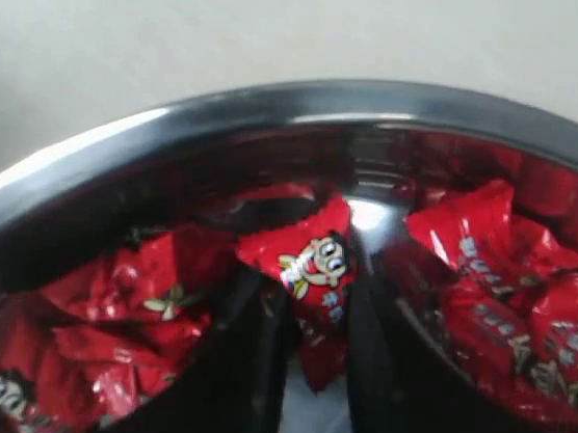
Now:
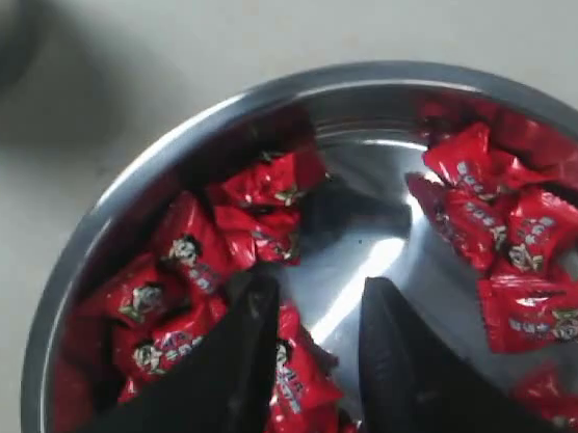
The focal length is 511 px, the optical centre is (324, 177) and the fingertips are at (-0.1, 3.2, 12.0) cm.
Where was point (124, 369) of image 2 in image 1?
out of view
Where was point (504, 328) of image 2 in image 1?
out of view
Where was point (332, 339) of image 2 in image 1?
out of view
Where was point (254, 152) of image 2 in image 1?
[123, 226]
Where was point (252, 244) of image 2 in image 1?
[129, 376]
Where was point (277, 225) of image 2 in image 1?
[171, 341]
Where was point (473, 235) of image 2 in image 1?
[483, 352]
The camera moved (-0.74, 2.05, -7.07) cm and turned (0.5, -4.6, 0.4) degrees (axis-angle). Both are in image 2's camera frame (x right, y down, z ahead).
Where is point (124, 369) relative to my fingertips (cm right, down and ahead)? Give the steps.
Same point in image 1: out of view, so can't triangulate
Depth by eye: about 18.5 cm
Right of the camera = (x - centre x) * depth / focal length = (124 - 324) * 18.5 / 511 = -7.2 cm
Down from the camera = (y - centre y) * depth / focal length = (369 - 177) * 18.5 / 511 = 7.0 cm
Offset = (right, down, depth) - fingertips = (-7.2, 7.0, 18.5) - (-0.1, 3.2, 12.0) = (-7.1, 3.8, 6.5) cm
Is that point where the fingertips would close? no
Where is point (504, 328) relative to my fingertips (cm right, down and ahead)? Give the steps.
Same point in image 1: out of view, so can't triangulate
Depth by eye: about 19.8 cm
Right of the camera = (x - centre x) * depth / focal length = (504 - 324) * 19.8 / 511 = 7.0 cm
Down from the camera = (y - centre y) * depth / focal length = (328 - 177) * 19.8 / 511 = 5.9 cm
Offset = (right, down, depth) - fingertips = (7.0, 5.9, 19.8) - (-0.1, 3.2, 12.0) = (7.1, 2.7, 7.8) cm
Is that point where the fingertips would close? no
